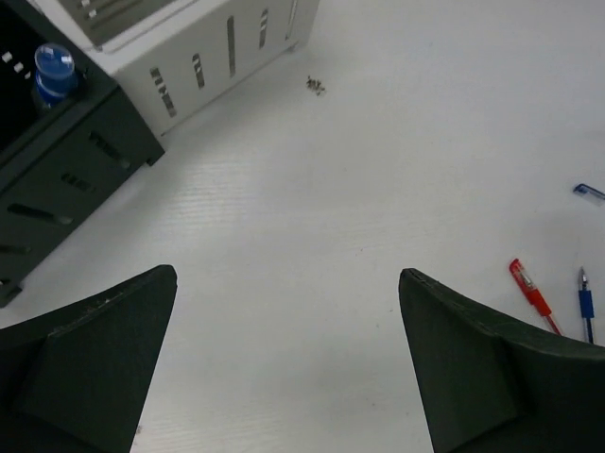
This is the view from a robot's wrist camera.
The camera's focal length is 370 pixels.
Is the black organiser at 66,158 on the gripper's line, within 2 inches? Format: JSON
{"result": false}
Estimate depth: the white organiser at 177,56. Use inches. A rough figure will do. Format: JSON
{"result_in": 9}
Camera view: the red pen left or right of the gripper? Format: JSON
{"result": "right"}
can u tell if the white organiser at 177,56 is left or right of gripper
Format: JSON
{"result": "left"}
